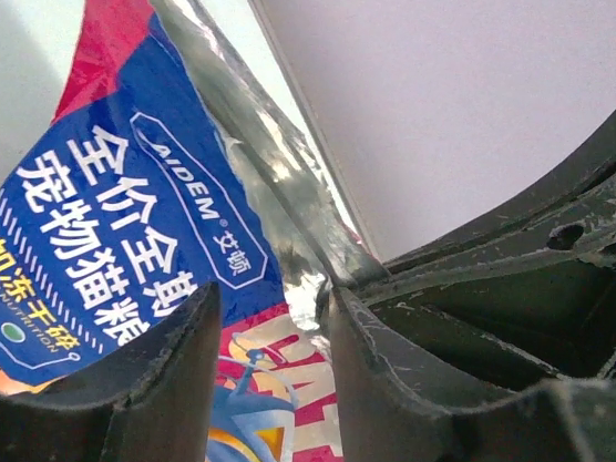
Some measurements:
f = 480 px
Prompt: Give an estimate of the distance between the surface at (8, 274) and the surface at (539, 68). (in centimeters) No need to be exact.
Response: Estimated: 50 cm.

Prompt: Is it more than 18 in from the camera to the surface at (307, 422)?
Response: No

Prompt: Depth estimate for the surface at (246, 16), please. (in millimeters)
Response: Maybe 560 mm.

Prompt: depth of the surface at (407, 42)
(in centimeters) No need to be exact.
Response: 55 cm from the camera.

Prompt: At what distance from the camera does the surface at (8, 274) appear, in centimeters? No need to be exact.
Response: Approximately 18 cm.

